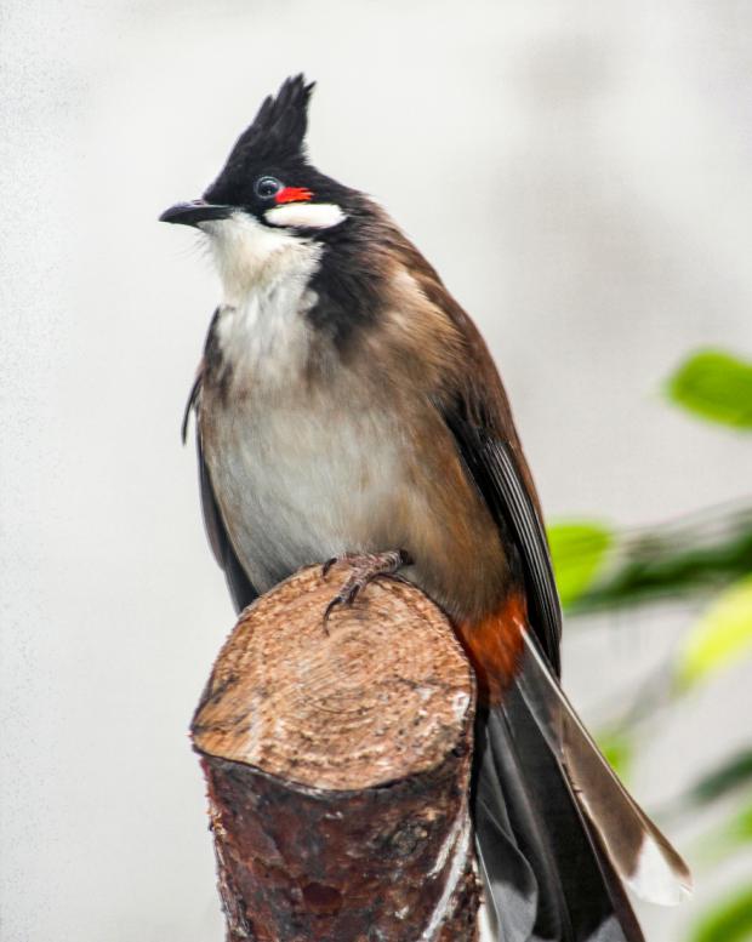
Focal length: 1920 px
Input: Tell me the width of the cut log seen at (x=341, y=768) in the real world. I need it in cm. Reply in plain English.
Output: The cut log seen at (x=341, y=768) has a width of 5.5 centimetres.
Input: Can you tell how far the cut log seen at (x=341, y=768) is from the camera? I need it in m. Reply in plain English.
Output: Looking through the camera, the cut log seen at (x=341, y=768) is about 0.393 metres away.
